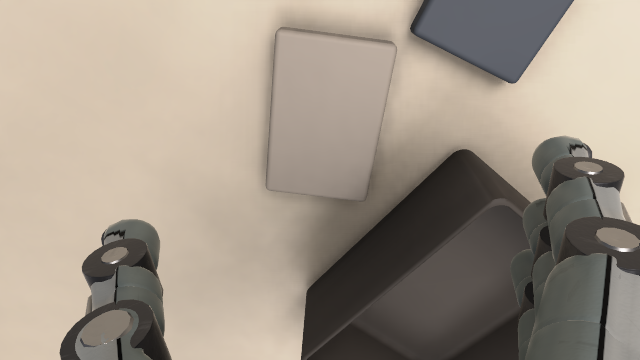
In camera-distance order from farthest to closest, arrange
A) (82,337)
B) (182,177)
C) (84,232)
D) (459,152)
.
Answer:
(84,232) > (182,177) > (459,152) > (82,337)

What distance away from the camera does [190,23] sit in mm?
198

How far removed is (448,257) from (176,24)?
0.701ft

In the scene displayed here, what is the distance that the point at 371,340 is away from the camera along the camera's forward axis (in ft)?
0.940

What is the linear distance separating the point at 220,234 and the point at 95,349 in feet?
0.609

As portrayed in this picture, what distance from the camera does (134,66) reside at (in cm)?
20.9

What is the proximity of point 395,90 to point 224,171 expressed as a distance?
11.1 centimetres

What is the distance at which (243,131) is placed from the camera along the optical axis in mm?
224

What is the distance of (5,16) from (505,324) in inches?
14.09

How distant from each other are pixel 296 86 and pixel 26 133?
6.50 inches

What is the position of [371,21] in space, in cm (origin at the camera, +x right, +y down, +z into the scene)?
(2.6, -7.9, 19.5)

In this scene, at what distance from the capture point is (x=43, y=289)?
28.7 cm

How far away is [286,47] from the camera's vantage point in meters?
0.188

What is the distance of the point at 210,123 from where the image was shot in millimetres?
222

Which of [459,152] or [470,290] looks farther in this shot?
[470,290]

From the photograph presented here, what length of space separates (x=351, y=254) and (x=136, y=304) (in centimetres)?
17.7

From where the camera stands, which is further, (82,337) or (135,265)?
(135,265)

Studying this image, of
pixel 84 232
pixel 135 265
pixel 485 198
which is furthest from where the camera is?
pixel 84 232

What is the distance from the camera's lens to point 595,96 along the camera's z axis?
20.9 centimetres

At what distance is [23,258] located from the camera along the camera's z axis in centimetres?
27.3

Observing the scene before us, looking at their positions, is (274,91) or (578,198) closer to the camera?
(578,198)

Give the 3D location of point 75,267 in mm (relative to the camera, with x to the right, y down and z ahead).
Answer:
(-174, 62, 276)

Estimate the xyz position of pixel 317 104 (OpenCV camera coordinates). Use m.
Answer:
(-0.001, -0.039, 0.201)
